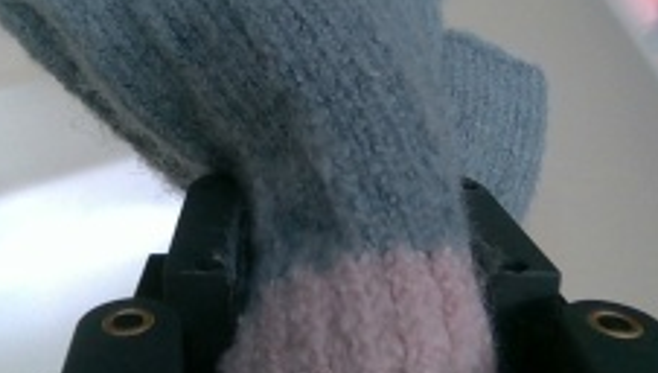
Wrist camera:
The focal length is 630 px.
Can you measure the surface at [525, 345] to the fuzzy knitted glove located at [272, 50] (centimeters)? Answer in a sentence.
Answer:
A string stretched from the surface at [525, 345] to the fuzzy knitted glove located at [272, 50] would measure 5.0 cm.
How far is the surface at [525, 345] from me, looking through this camera (centimeters)? Answer in a sentence.
Answer:
Along the camera's viewing axis, the surface at [525, 345] is 7.9 cm out.
Depth of the fuzzy knitted glove located at [272, 50] from the viewer (centimeters)? Answer in a sentence.
Answer:
The photo places the fuzzy knitted glove located at [272, 50] at a depth of 8.7 cm.
How far into the scene is the surface at [77, 135], counting from the camera (centimeters)? Answer in a sentence.
Answer:
In camera coordinates, the surface at [77, 135] has a depth of 25.2 cm.
Tell me the distance between the camera and the surface at [251, 21]. [centimeters] Answer in a sentence.
Answer:
The distance from the camera to the surface at [251, 21] is 8.8 cm.
For the surface at [304, 126] and the surface at [1, 220], whose distance to the camera is larger? Answer in a sentence.
Answer:
Comparing the surface at [1, 220] and the surface at [304, 126], the more distant object is the surface at [1, 220].
